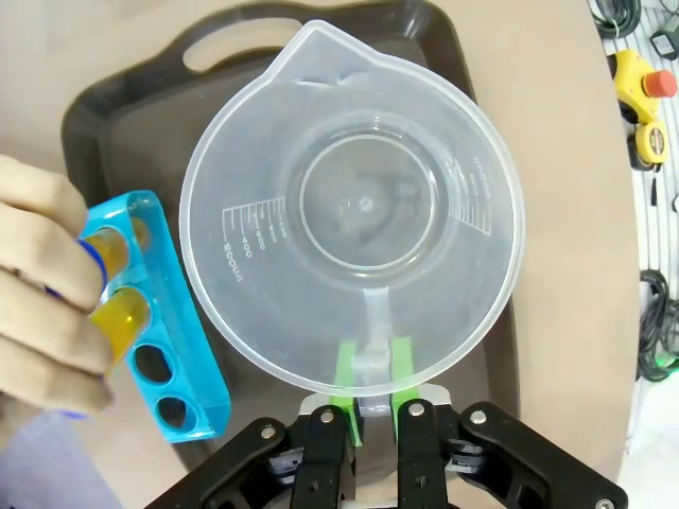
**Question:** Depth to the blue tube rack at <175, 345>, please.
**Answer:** 224 millimetres.

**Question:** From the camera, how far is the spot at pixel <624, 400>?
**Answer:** 350 millimetres.

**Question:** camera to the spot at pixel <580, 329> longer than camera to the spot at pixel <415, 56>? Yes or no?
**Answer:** Yes.

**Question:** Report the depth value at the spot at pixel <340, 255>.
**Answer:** 209 millimetres.

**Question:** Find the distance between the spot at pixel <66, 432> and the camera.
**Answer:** 293 millimetres.

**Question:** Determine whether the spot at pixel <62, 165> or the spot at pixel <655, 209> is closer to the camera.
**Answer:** The spot at pixel <62, 165>.

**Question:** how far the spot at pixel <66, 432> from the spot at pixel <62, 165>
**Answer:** 262 millimetres.

